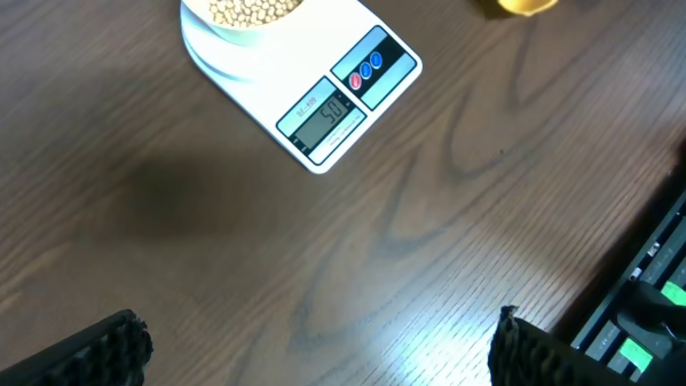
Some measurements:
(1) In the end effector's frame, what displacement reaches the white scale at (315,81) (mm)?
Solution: left 7, up 24, forward 288
